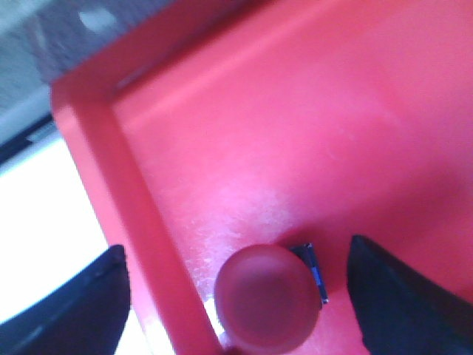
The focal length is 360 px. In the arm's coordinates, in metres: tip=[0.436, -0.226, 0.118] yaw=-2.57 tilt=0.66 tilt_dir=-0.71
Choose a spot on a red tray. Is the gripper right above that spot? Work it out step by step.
Red tray: pixel (288, 122)
Going straight down, the gripper lands at: (252, 268)
Gap right in the picture ≈ 0.012 m
Gap up in the picture ≈ 0.083 m
Picture right, in the arm's axes = (cos(yaw), sin(yaw)) = (cos(-2.57), sin(-2.57)) = (-0.841, -0.541)
Picture up, in the arm's axes = (-sin(yaw), cos(yaw)) = (0.541, -0.841)
Move = gap right · picture right + gap up · picture up = 0.012 · (-0.841, -0.541) + 0.083 · (0.541, -0.841) = (0.035, -0.076) m
New position = tip + move = (0.436, -0.226) + (0.035, -0.076) = (0.471, -0.302) m
Length of the move = √(0.035² + (-0.076)²) = 0.084 m
Lined up (within 0.02 m)? 0.084 ≥ 0.02, so no
